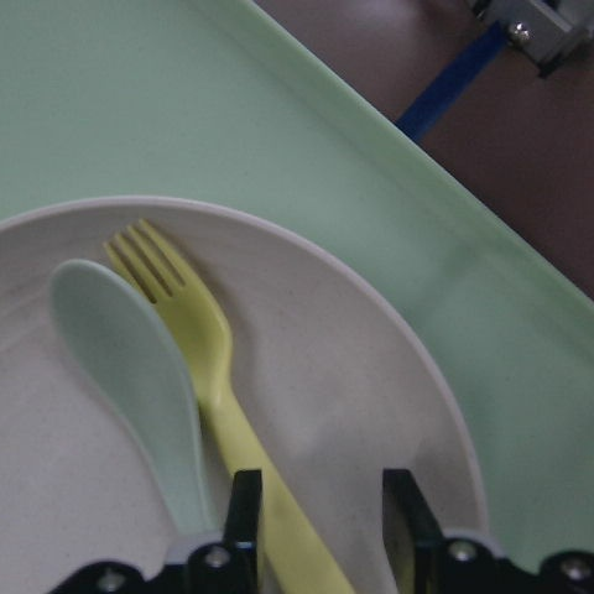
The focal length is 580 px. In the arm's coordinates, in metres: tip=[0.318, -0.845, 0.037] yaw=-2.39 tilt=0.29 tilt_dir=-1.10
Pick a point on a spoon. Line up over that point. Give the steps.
Spoon: pixel (119, 339)
Spot straight below the gripper: (309, 489)
Error right in the picture ≈ -0.060 m
Error up in the picture ≈ 0.049 m
Picture right, in the arm's axes = (cos(yaw), sin(yaw)) = (cos(-2.39), sin(-2.39)) = (-0.731, -0.683)
Picture up, in the arm's axes = (-sin(yaw), cos(yaw)) = (0.683, -0.731)
Move = error right × picture right + error up × picture up = -0.060 × (-0.731, -0.683) + 0.049 × (0.683, -0.731) = (0.077, 0.005) m
New position = tip + move = (0.318, -0.845) + (0.077, 0.005) = (0.395, -0.840) m
Distance to move = √(0.077² + 0.005²) = 0.077 m
Lined up to begin with (within 0.02 m)? 0.077 ≥ 0.02, so no
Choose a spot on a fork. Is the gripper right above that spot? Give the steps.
Fork: pixel (141, 254)
Spot straight below the gripper: (309, 489)
Error right in the picture ≈ -0.054 m
Error up in the picture ≈ 0.076 m
Picture right, in the arm's axes = (cos(yaw), sin(yaw)) = (cos(-2.39), sin(-2.39)) = (-0.731, -0.683)
Picture up, in the arm's axes = (-sin(yaw), cos(yaw)) = (0.683, -0.731)
Move = error right × picture right + error up × picture up = -0.054 × (-0.731, -0.683) + 0.076 × (0.683, -0.731) = (0.091, -0.019) m
New position = tip + move = (0.318, -0.845) + (0.091, -0.019) = (0.409, -0.864) m
Distance to move = √(0.091² + (-0.019)²) = 0.093 m
Lined up (within 0.02 m)? 0.093 ≥ 0.02, so no
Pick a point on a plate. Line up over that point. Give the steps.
Plate: pixel (17, 482)
Spot straight below the gripper: (309, 489)
Error right in the picture ≈ -0.094 m
Error up in the picture ≈ 0.005 m
Picture right, in the arm's axes = (cos(yaw), sin(yaw)) = (cos(-2.39), sin(-2.39)) = (-0.731, -0.683)
Picture up, in the arm's axes = (-sin(yaw), cos(yaw)) = (0.683, -0.731)
Move = error right × picture right + error up × picture up = -0.094 × (-0.731, -0.683) + 0.005 × (0.683, -0.731) = (0.072, 0.061) m
New position = tip + move = (0.318, -0.845) + (0.072, 0.061) = (0.390, -0.784) m
Distance to move = √(0.072² + 0.061²) = 0.094 m
Lined up to begin with (within 0.02 m)? 0.094 ≥ 0.02, so no
